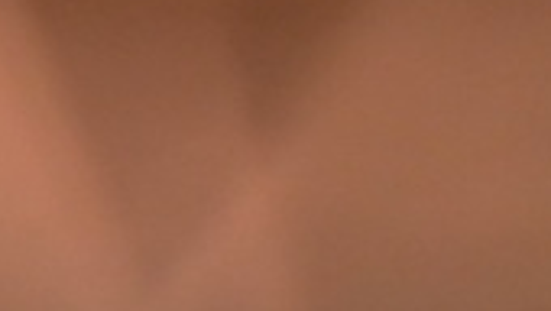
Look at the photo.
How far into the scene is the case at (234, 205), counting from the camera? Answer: 5.5 centimeters
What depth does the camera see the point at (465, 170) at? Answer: 5.5 centimeters
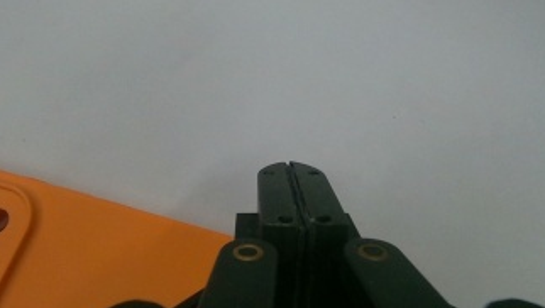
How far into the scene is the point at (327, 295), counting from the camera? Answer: 7.2 centimeters
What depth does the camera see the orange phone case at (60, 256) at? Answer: 9.8 centimeters
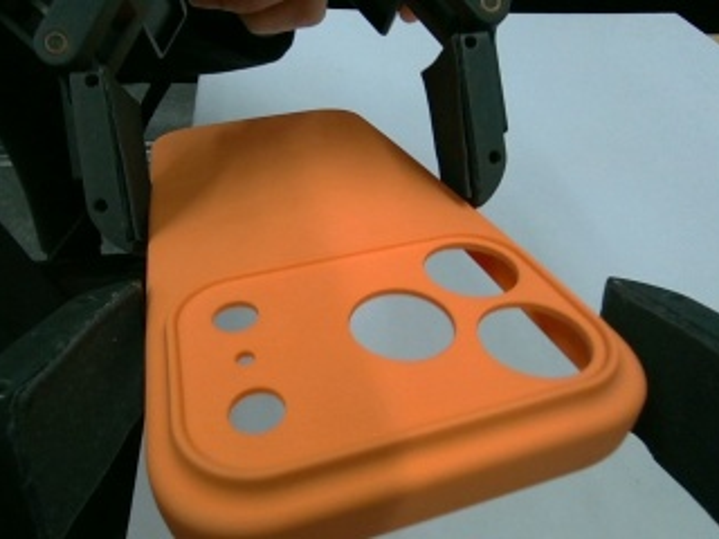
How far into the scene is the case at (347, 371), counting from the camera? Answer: 6.3 centimeters
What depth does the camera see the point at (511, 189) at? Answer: 32.2 centimeters
